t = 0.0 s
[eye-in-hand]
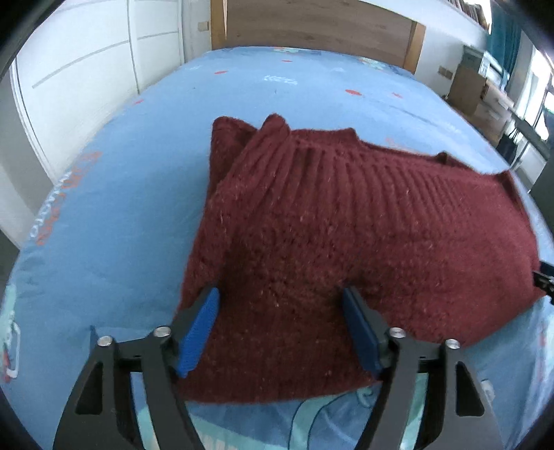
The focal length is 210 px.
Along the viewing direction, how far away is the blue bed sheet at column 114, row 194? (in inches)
7 in
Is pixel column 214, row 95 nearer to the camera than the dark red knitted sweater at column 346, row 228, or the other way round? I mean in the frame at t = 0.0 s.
the dark red knitted sweater at column 346, row 228
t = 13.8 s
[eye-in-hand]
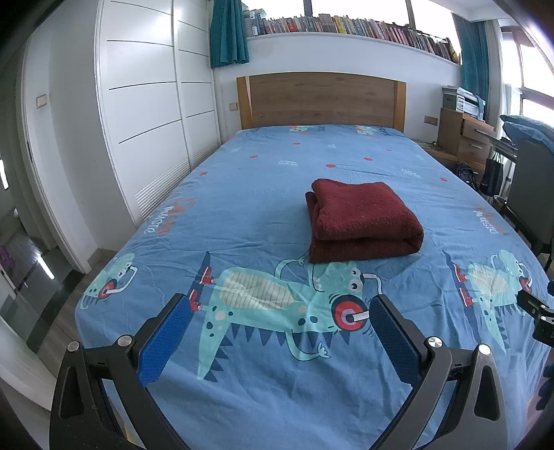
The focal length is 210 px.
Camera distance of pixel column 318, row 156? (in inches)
36 in
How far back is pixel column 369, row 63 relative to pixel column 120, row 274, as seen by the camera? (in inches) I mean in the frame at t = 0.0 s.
32 in
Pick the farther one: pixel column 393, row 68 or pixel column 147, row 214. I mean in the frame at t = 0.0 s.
pixel column 393, row 68
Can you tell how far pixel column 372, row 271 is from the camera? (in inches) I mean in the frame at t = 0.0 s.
4 in
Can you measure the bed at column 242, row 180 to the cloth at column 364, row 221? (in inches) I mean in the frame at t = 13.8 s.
19 in
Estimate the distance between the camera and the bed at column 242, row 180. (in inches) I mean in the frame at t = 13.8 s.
28 in
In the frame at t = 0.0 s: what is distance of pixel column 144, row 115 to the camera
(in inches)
13 in
